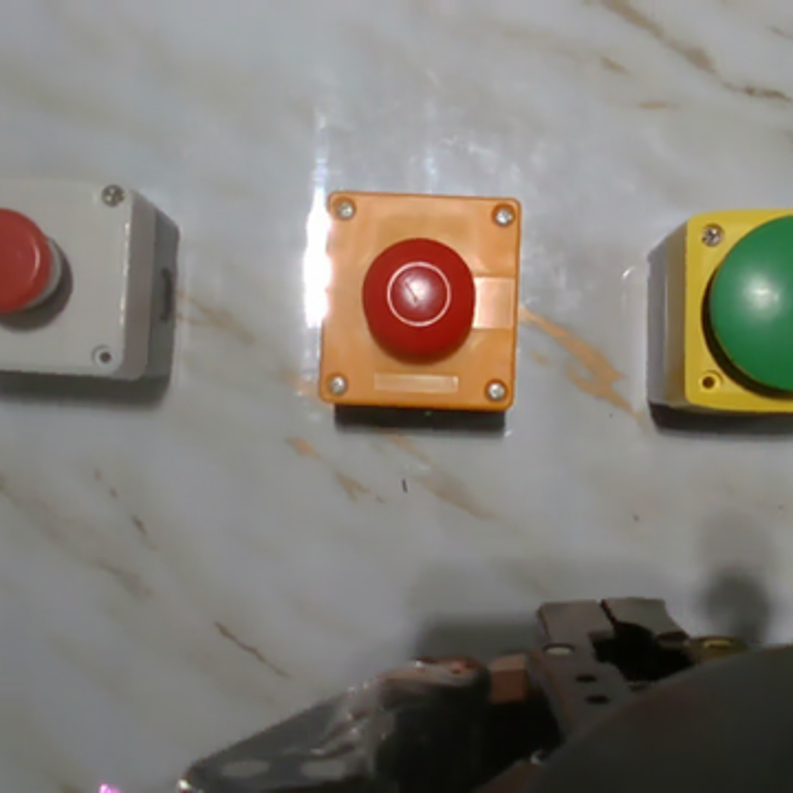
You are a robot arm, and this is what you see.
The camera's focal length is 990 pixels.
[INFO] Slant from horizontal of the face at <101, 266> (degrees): 3
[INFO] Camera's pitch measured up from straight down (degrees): 3
